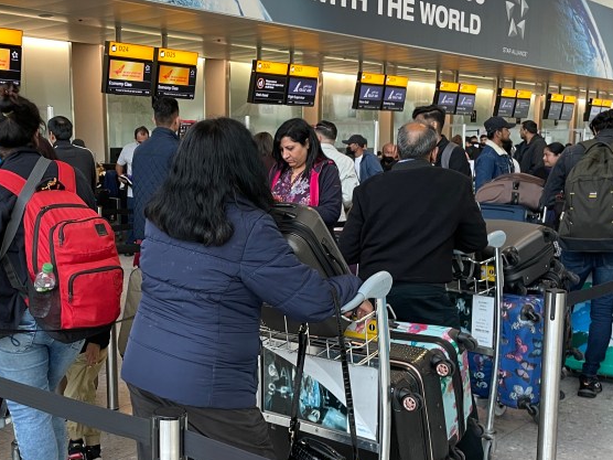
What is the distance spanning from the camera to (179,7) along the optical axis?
29.6 ft

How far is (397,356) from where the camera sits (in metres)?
2.74

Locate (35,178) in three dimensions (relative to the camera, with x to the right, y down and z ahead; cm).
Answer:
(-94, -18, 271)

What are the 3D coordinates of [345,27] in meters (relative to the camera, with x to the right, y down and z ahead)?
(0.52, -2.81, 11.43)

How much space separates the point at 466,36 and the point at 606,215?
32.5 ft

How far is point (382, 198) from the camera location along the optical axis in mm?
3415

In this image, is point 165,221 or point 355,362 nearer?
point 165,221

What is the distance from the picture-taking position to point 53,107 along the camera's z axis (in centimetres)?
1268

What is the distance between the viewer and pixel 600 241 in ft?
15.6

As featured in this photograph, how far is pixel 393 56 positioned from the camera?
14818mm

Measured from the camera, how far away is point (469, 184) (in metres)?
3.47

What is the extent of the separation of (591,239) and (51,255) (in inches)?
130

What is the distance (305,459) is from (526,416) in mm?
2140

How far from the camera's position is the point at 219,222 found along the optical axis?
207cm

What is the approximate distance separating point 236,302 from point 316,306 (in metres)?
0.22

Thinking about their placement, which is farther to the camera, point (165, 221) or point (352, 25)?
point (352, 25)

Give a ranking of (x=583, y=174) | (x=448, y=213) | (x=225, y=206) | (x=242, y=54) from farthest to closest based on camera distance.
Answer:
1. (x=242, y=54)
2. (x=583, y=174)
3. (x=448, y=213)
4. (x=225, y=206)

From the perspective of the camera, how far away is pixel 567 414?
446cm

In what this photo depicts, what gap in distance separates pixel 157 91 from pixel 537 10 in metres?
8.07

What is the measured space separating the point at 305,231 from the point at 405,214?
1074mm

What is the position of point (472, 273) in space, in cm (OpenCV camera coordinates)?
(82, 22, 404)

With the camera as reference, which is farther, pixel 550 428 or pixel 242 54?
pixel 242 54

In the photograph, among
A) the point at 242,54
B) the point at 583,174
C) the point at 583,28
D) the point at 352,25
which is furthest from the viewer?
the point at 583,28
